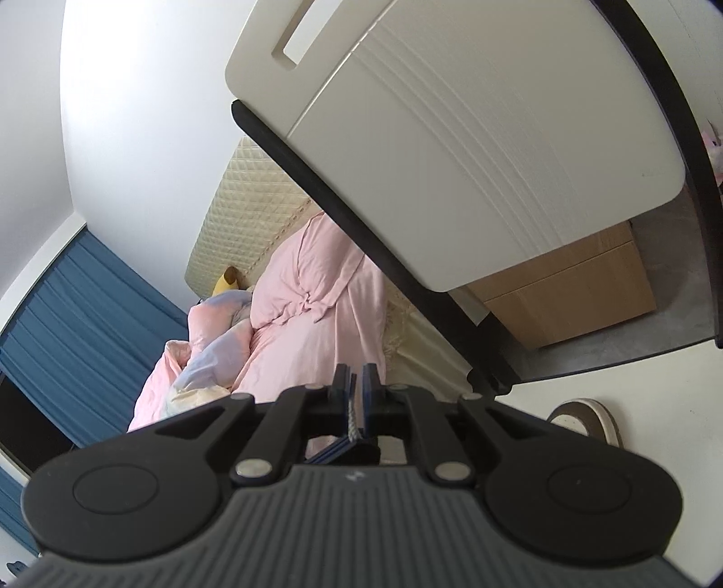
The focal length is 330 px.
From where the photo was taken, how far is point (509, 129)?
20.6cm

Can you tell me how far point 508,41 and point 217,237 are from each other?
1.63 m

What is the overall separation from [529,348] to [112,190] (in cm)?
265.5

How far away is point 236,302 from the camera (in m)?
1.37

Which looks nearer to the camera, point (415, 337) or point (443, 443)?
point (443, 443)

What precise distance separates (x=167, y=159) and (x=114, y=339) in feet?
6.68

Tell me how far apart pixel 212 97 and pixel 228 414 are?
4.593 ft

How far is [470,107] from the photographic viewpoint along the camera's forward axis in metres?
0.21

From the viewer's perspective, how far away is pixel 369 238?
1.173 feet

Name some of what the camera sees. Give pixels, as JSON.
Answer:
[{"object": "white desk", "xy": [633, 407]}]

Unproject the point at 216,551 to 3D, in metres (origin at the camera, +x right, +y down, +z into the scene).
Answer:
(-0.021, 0.039, 0.037)

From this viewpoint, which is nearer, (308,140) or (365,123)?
(365,123)

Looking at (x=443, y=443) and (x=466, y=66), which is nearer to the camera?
(x=443, y=443)

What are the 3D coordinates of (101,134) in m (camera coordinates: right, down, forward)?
(-1.590, -0.998, 1.528)

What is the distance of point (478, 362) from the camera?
15.97 inches

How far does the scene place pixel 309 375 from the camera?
0.63m

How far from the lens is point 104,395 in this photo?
7.792 ft

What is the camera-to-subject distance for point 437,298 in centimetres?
38.5
